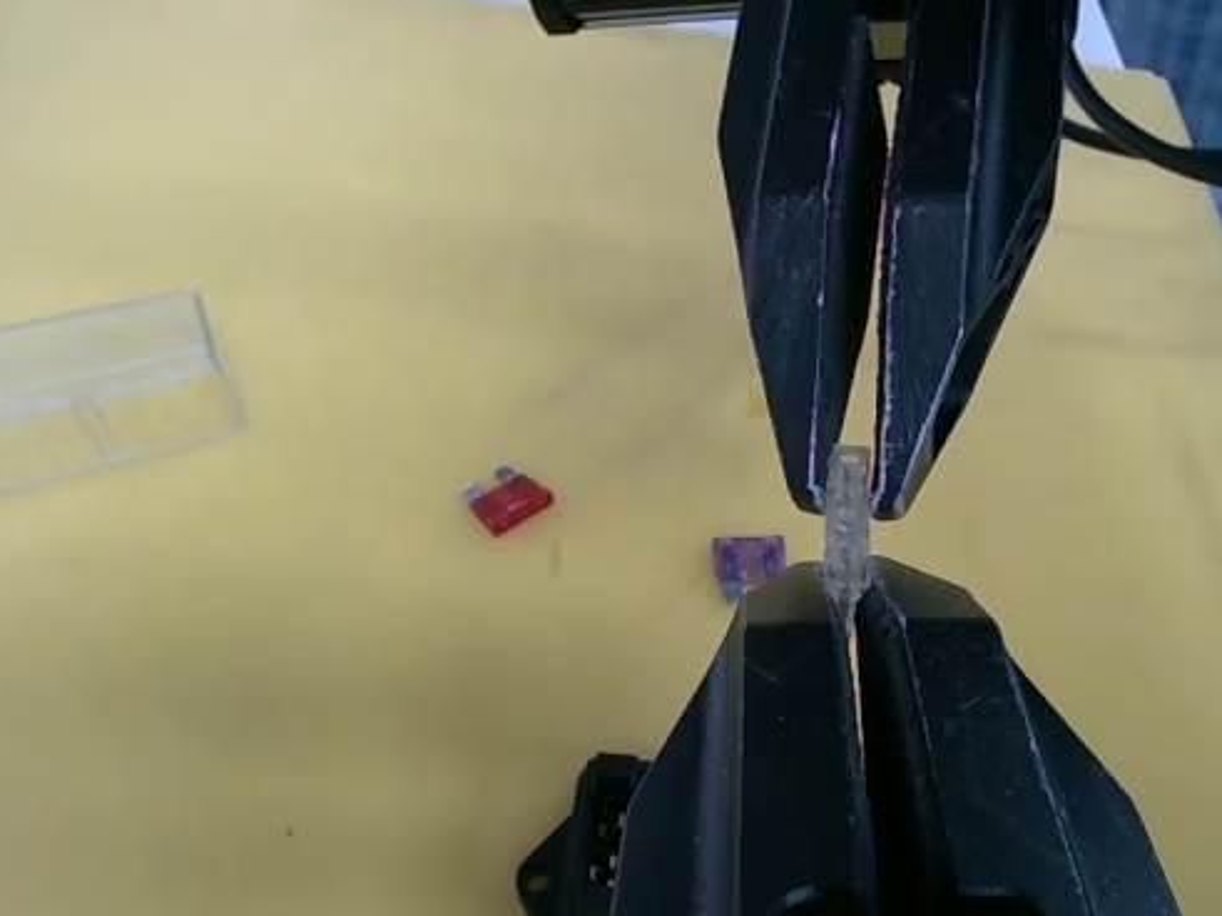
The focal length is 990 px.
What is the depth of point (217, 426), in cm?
25.7
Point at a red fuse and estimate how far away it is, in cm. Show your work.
Location: (511, 506)
Endpoints: (475, 517), (535, 481)
Apparent size = sqrt((535 - 475)^2 + (517 - 481)^2) = 70 px
Real size ≈ 1.7 cm
Depth = focal length * real size / apparent size = 990 * 1.7 / 70 = 24.0 cm
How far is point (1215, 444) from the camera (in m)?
0.287
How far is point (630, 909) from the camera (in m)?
0.060
